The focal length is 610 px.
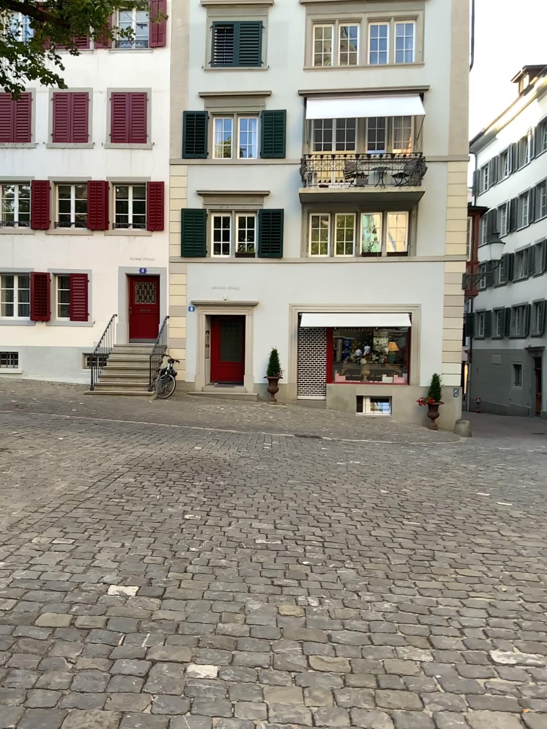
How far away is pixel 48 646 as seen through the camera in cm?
259

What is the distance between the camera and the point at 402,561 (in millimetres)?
3979

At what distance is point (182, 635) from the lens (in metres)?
2.75

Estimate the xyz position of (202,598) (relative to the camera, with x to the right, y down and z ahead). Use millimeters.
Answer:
(-366, 1261, 3168)

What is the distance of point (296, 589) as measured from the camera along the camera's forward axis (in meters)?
3.36

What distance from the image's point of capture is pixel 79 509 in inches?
177

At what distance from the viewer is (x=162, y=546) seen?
391 cm

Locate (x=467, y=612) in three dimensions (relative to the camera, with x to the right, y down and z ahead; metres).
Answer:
(1.03, 1.35, 3.21)

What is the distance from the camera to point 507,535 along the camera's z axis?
4.73 metres

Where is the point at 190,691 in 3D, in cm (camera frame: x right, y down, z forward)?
(-31, 127, 229)

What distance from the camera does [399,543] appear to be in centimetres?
435

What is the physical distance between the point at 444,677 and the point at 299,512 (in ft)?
8.14

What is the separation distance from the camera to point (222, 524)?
177 inches

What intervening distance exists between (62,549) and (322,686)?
6.58ft
